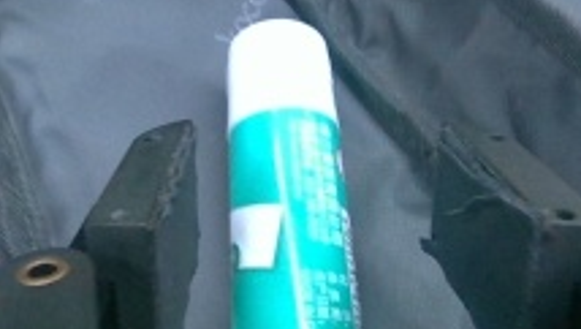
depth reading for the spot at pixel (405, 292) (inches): 5.1
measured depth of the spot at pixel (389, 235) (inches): 5.4
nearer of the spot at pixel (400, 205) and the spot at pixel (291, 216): spot at pixel (291, 216)
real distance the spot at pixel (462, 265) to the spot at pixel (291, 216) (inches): 1.4
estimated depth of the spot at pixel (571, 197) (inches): 3.0
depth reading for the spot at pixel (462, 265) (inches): 3.5
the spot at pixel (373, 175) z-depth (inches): 5.7
